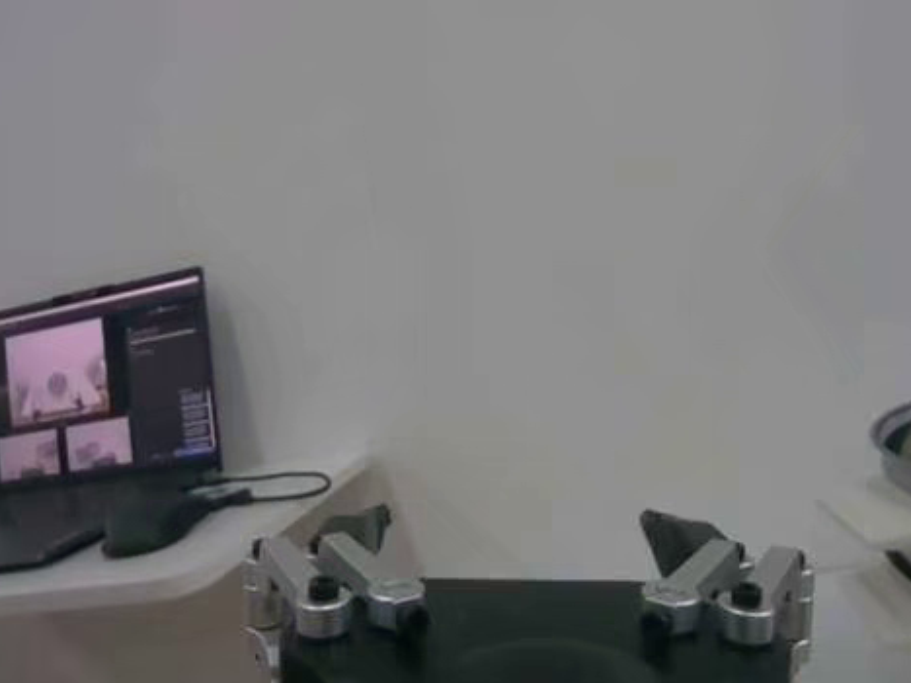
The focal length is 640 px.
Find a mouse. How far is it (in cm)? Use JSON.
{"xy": [149, 522], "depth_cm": 53.5}
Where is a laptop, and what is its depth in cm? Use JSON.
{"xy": [96, 401], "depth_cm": 83.1}
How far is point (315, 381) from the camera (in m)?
0.810
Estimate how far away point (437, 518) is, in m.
0.788
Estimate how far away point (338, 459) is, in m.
0.779
